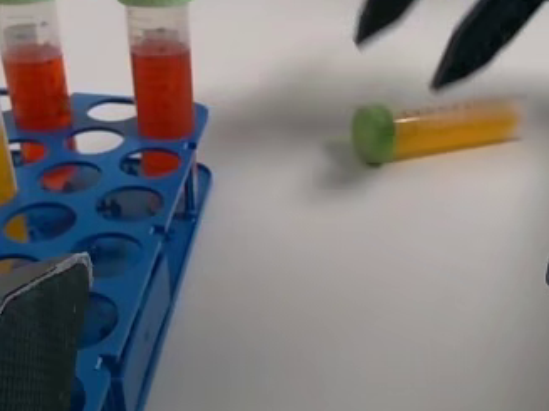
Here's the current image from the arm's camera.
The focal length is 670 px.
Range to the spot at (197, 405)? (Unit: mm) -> 235
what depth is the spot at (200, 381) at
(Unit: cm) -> 24.4
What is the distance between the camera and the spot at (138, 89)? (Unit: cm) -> 30.9
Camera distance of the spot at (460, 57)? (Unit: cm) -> 33.4
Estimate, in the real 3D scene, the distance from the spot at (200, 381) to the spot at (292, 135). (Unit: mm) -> 206
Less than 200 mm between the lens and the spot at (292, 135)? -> nope
